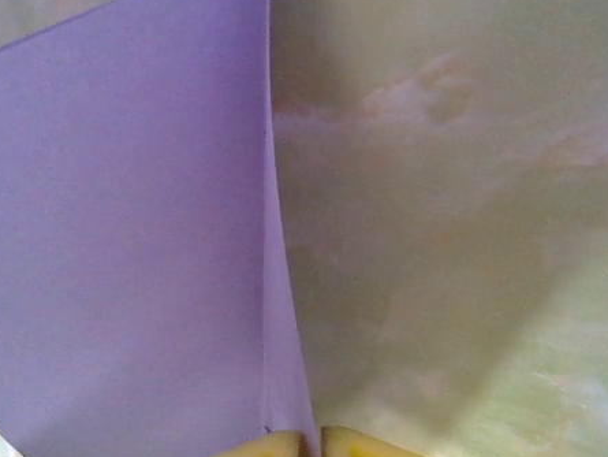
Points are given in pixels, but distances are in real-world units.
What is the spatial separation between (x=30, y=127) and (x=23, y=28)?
0.100m

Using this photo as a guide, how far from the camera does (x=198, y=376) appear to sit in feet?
0.366

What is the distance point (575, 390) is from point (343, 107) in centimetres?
5.8

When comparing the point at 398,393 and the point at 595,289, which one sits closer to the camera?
the point at 595,289

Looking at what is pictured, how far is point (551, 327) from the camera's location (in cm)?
7.8

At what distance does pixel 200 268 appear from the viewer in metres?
0.103

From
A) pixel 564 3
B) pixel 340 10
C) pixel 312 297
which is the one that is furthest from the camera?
pixel 312 297

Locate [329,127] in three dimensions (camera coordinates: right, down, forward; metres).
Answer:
(0.005, -0.018, 0.095)

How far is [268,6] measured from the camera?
95 millimetres

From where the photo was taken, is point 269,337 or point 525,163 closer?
point 525,163

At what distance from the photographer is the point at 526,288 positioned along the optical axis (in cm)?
7.9

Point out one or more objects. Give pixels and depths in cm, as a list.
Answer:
- paper plane (92,230): 9.0 cm

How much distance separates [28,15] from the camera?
156 mm

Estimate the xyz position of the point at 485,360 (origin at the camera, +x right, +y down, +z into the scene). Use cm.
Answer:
(3.0, 2.2, 8.7)

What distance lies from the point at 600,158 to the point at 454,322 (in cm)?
3.5

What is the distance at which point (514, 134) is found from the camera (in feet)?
0.246

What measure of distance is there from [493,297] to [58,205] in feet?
0.235

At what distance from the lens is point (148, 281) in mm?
99
